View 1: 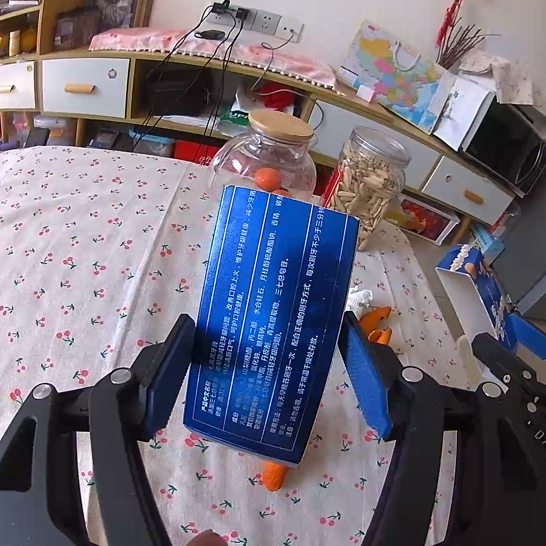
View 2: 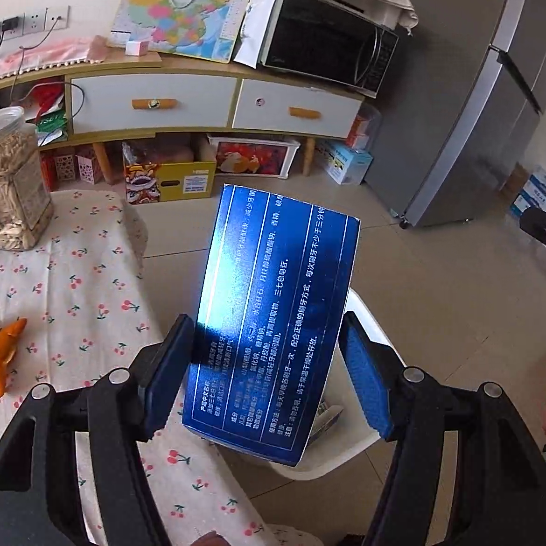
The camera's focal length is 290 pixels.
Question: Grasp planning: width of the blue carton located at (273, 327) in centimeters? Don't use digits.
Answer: Five centimetres.

